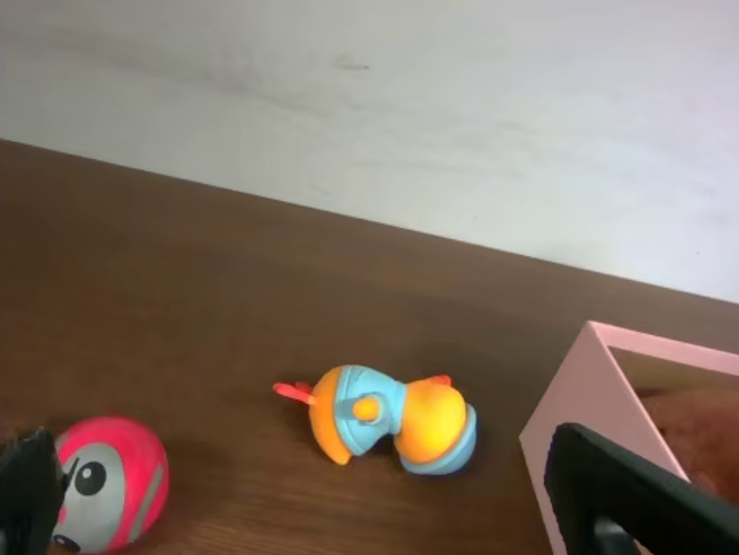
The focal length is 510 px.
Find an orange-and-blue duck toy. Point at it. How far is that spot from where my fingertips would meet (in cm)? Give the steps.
Where the fingertips would meet: at (304, 453), depth ≈ 9.5 cm
Orange-and-blue duck toy: at (365, 406), depth ≈ 28.2 cm
Ahead = object depth - fingertip depth = 28.2 - 9.5 = 18.7 cm
Right of the fingertips ≈ 3.2 cm
Down from the fingertips ≈ 4.0 cm
Total distance = √(ahead² + right² + down²) = √(18.7² + 3.2² + 4.0²) = 19.4 cm
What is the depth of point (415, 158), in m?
0.58
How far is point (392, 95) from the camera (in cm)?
55.2
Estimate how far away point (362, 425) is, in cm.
28.4
